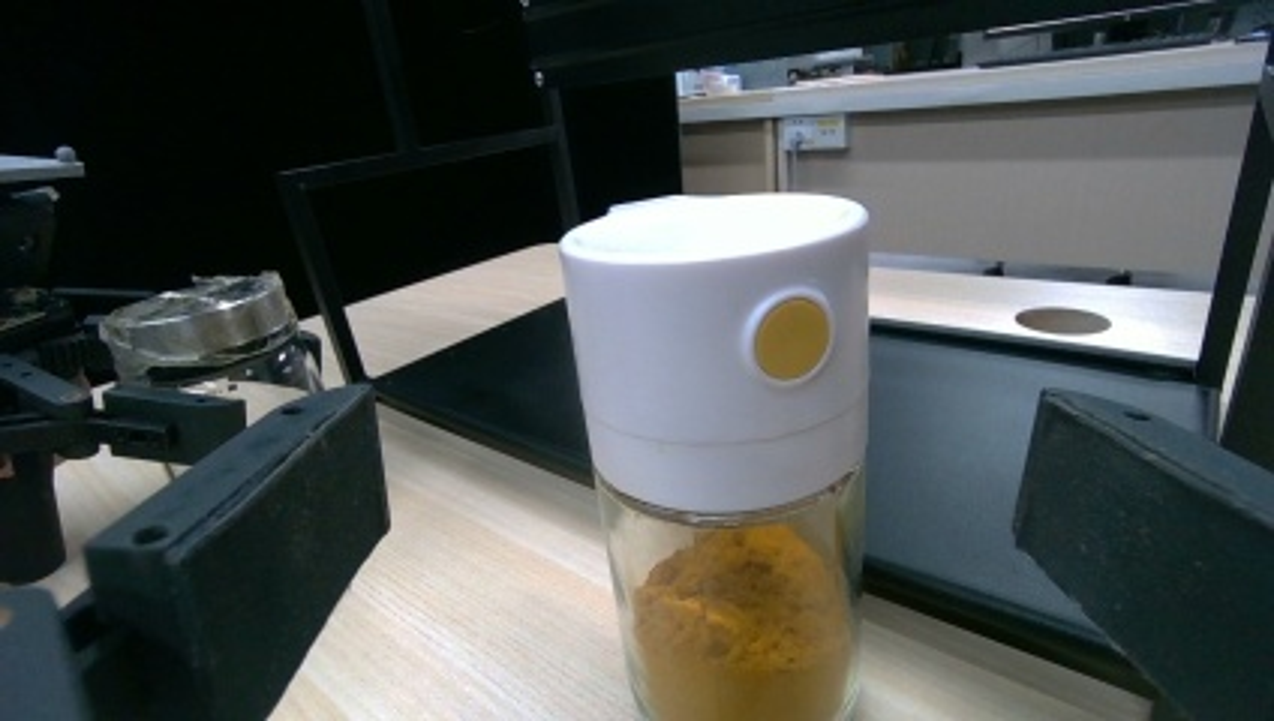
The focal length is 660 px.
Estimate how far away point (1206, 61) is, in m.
1.192
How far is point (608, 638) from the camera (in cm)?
20.9
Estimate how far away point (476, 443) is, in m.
0.343
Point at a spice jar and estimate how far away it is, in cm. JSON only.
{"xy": [713, 280], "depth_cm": 11.2}
